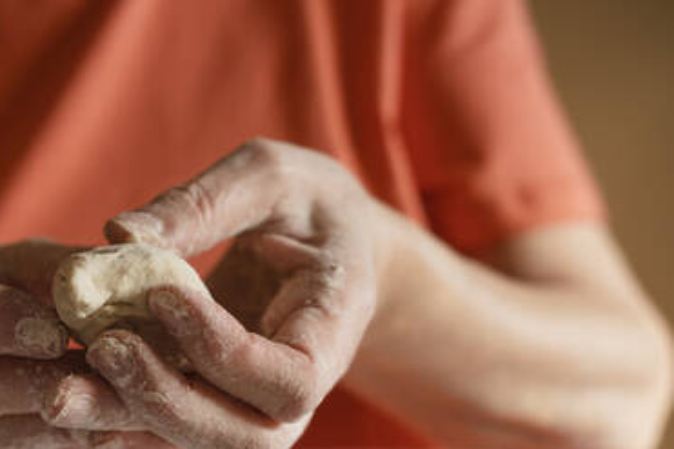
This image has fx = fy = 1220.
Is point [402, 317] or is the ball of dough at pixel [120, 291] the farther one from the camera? point [402, 317]
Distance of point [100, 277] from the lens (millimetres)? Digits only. 352
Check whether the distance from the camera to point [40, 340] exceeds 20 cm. yep
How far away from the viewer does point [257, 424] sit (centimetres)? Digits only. 36.0
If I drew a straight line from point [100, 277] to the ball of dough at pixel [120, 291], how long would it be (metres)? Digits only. 0.007
